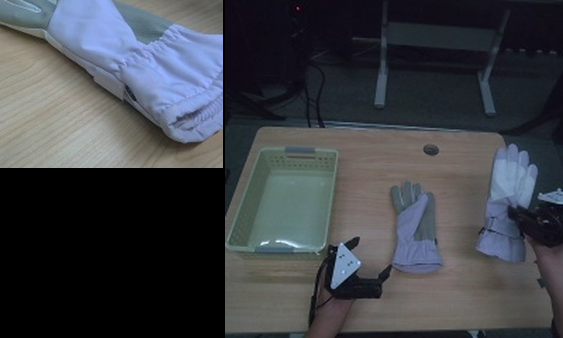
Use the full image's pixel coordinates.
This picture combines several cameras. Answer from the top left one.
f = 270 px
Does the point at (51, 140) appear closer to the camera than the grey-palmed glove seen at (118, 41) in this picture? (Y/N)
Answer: Y.
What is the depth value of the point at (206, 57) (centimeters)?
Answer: 18.6cm.
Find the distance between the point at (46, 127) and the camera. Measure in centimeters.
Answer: 16.4cm.
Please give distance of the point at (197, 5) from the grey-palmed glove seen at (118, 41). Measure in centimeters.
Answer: 19.6cm.
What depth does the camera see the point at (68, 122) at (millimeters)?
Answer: 169mm.
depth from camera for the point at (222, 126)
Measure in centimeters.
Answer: 17.5cm.
